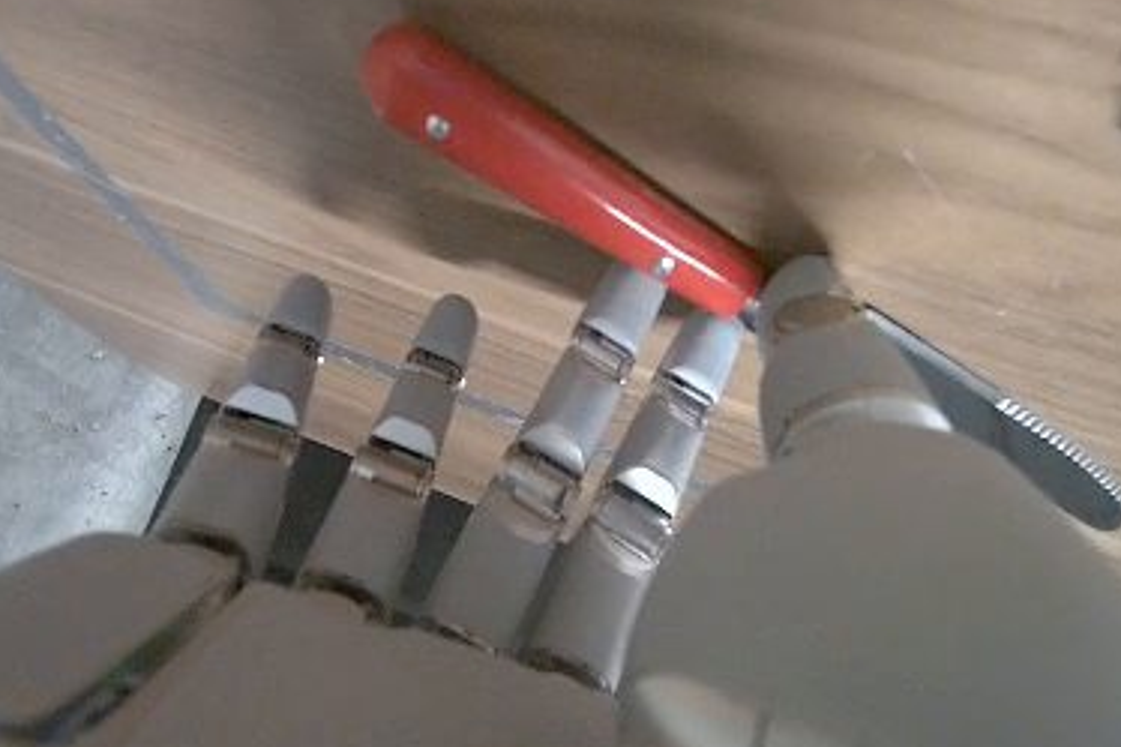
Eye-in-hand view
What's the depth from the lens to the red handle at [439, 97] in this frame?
around 0.121 m

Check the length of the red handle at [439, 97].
around 0.084 m

